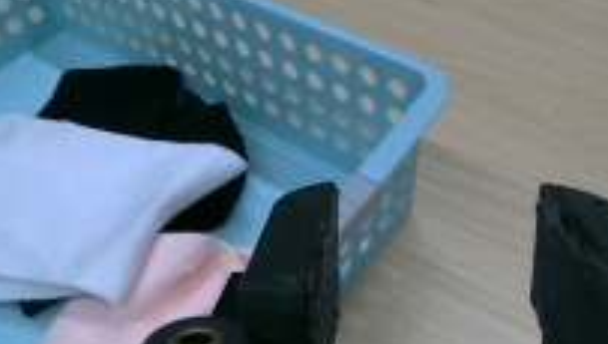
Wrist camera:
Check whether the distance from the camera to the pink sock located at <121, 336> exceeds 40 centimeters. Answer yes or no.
No.
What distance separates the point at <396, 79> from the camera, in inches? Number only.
10.6
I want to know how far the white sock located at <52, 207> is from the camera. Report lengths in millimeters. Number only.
296
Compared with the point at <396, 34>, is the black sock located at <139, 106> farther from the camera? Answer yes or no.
No.
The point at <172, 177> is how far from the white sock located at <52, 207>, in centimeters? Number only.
5.4
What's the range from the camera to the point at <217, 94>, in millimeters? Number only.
367
